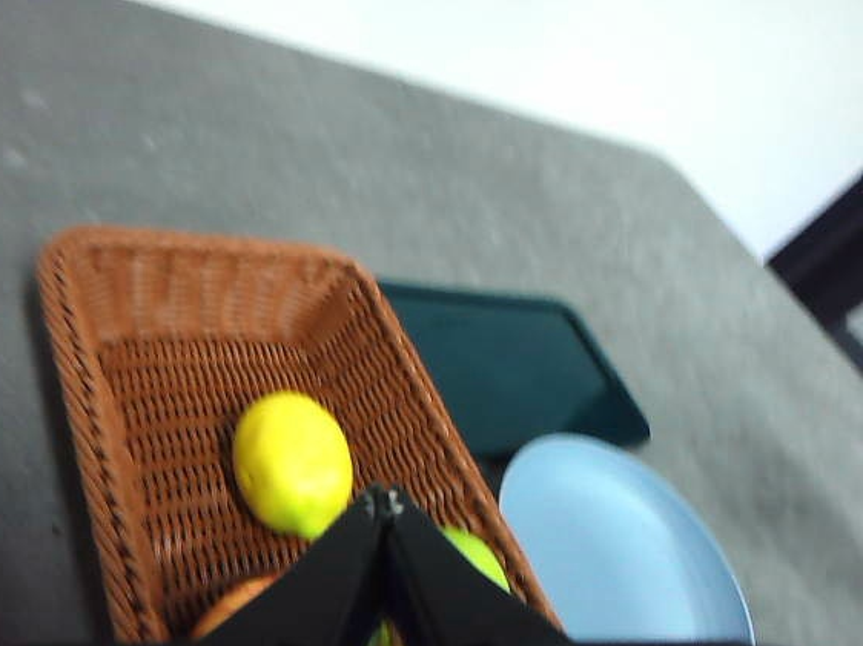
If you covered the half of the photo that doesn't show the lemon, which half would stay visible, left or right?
left

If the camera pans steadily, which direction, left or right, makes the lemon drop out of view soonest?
right

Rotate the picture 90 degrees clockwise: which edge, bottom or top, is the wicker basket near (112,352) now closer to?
top

